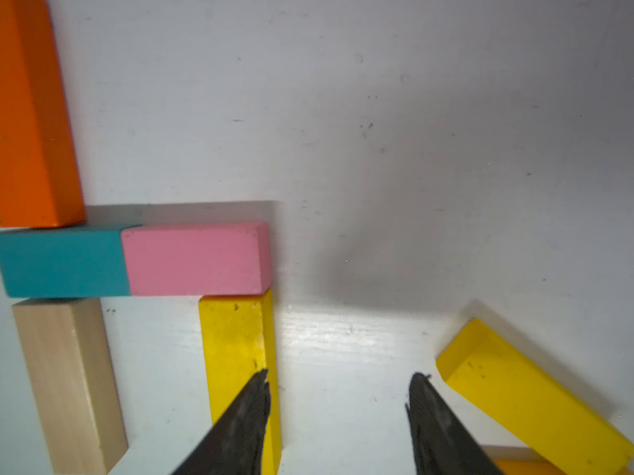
Depth comparison between the point at x=543, y=403 and the point at x=387, y=449: which is farther?
=> point at x=387, y=449
Note to self: check how much farther the point at x=508, y=443 is from the camera than the point at x=626, y=130. Use centimetres. Digits only.
=> 3.1
Now find how far the point at x=508, y=443 is from the point at x=543, y=403. Use centimetres. Digits only.
=> 4.0
How distant is the point at x=625, y=107 from the point at x=75, y=345 in centimetres? Digits only.
=> 25.9
I want the one farther from the camera, the point at x=75, y=345 or the point at x=625, y=107.
=> point at x=75, y=345
Find the depth of the point at x=86, y=392. Use centimetres. Digits only.
=> 13.4
